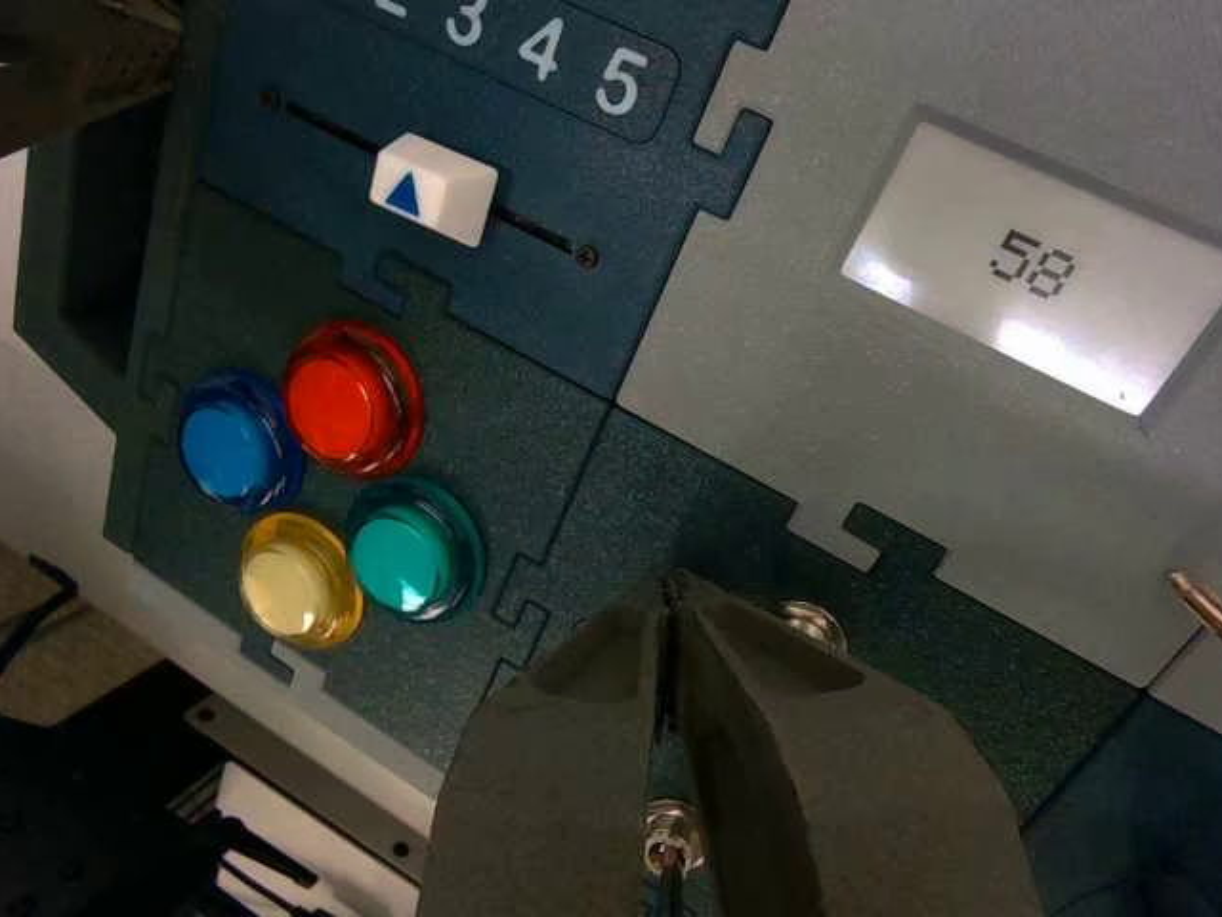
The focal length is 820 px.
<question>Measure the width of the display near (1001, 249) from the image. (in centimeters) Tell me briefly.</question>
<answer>The display near (1001, 249) measures 2.5 cm across.</answer>
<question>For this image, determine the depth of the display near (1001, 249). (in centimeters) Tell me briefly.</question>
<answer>The display near (1001, 249) is at a depth of 12.1 cm.</answer>
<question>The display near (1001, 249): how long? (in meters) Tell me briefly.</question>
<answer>The maximum extent of the display near (1001, 249) is roughly 0.049 m.</answer>
